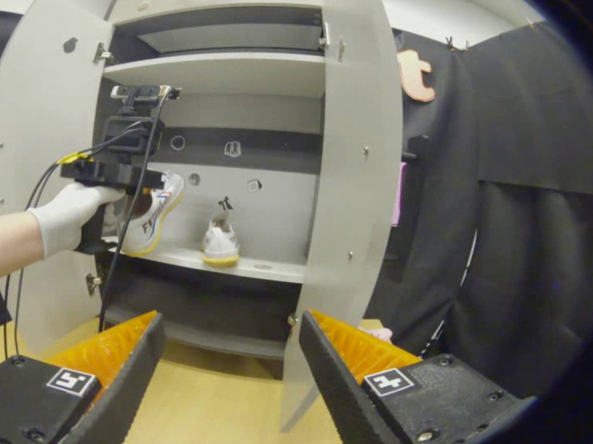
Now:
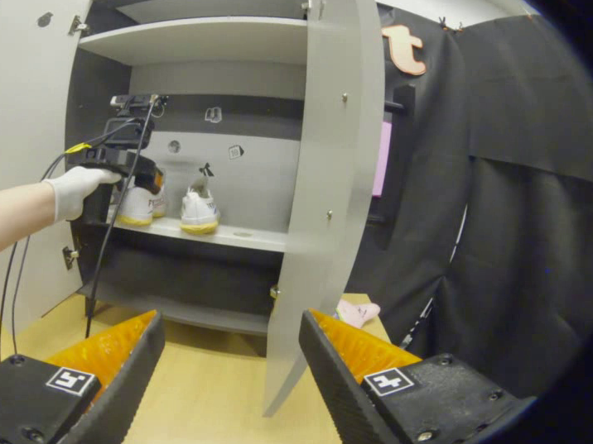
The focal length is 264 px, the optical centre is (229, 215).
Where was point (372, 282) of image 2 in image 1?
[385, 310]
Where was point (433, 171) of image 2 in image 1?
[444, 197]
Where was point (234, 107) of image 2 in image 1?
[253, 142]
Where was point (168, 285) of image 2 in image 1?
[188, 313]
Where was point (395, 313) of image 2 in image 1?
[407, 337]
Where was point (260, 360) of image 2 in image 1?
[276, 382]
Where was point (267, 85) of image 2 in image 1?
[285, 119]
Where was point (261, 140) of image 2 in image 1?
[279, 175]
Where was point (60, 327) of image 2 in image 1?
hidden
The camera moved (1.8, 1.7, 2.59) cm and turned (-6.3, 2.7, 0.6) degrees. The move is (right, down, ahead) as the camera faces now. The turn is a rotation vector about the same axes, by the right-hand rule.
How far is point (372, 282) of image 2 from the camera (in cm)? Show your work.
In image 1: (385, 310)
Lens distortion: too large to triangulate
Depth by eye ~ 96.8 cm
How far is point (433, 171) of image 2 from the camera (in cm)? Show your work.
In image 1: (444, 197)
Lens distortion: too large to triangulate
Depth by eye ~ 76.6 cm
